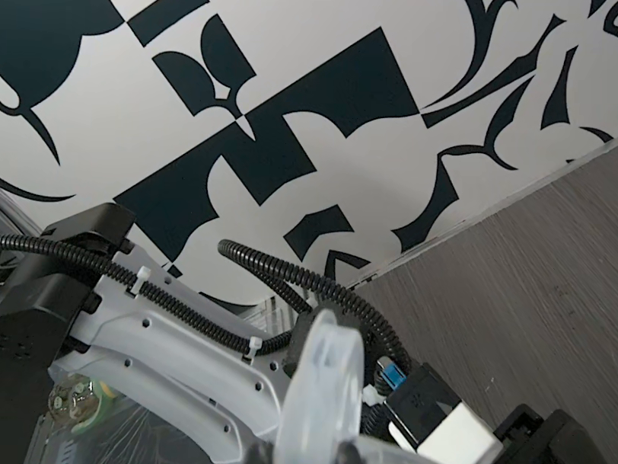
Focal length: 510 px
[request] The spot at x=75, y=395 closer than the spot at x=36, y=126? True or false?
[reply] false
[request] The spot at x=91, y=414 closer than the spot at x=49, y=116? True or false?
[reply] false
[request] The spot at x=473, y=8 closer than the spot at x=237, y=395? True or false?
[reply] false
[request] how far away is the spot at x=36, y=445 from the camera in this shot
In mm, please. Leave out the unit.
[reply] 968
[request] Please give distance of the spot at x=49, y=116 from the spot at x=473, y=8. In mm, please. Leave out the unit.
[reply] 555
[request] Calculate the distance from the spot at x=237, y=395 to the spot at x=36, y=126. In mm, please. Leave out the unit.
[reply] 462
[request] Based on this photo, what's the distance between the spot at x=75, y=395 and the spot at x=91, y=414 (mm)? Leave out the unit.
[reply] 47
